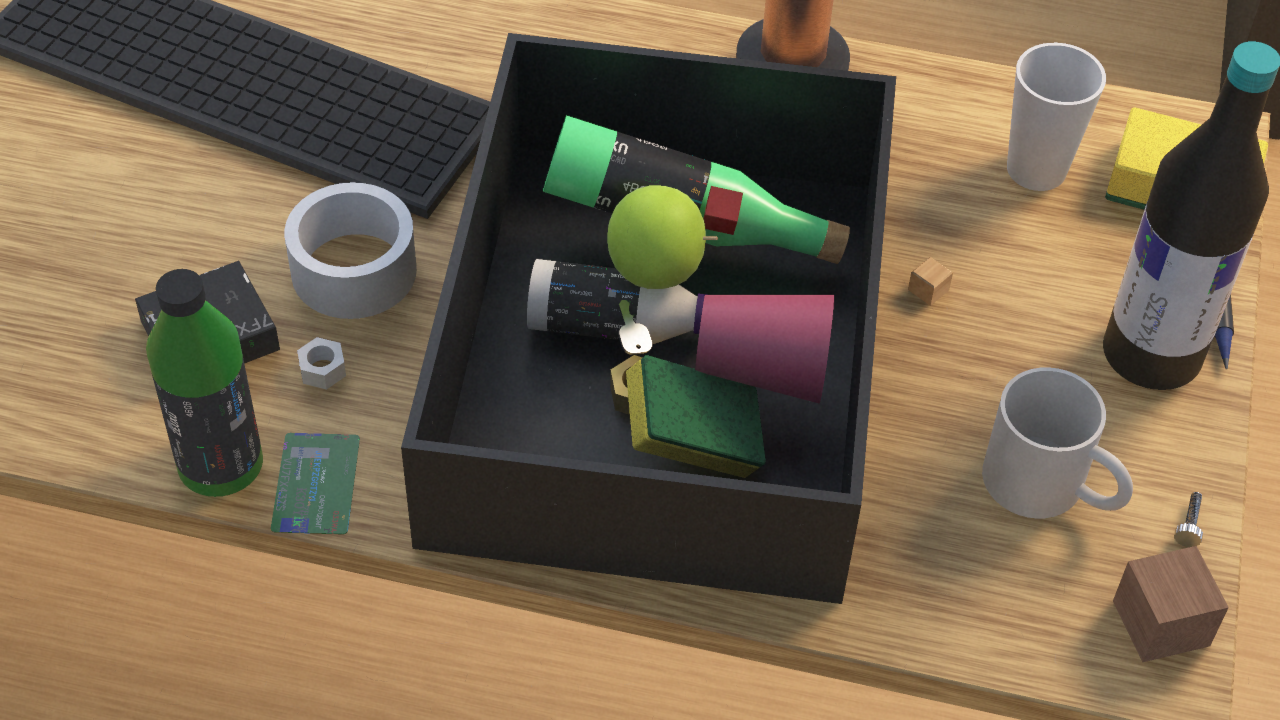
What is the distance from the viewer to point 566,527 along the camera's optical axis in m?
1.371

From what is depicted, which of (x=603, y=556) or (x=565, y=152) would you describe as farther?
(x=565, y=152)

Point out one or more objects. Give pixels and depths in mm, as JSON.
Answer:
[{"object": "sponge", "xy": [694, 417], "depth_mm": 1422}, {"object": "cup", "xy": [767, 341], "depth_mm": 1416}]

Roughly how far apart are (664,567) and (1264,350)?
1.389m

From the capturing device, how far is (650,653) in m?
2.251

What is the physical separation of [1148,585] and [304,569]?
1.196 meters

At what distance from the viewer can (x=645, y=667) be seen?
2.240 m

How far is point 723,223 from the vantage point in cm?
149.6

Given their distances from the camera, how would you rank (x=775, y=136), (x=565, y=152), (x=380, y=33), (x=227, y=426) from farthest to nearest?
(x=380, y=33) → (x=775, y=136) → (x=565, y=152) → (x=227, y=426)

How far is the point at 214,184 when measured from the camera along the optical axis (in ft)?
5.342

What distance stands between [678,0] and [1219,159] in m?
1.643

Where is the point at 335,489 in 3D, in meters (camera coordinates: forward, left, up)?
(1.446, 0.216, -0.092)

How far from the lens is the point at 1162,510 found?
4.771 ft

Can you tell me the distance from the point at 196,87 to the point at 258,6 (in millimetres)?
125

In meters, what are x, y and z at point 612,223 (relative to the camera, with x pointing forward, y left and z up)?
(1.465, 0.020, 0.098)

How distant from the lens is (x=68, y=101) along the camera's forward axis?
1.682 metres

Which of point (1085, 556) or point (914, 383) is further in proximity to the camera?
point (914, 383)

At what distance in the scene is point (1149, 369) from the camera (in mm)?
1507
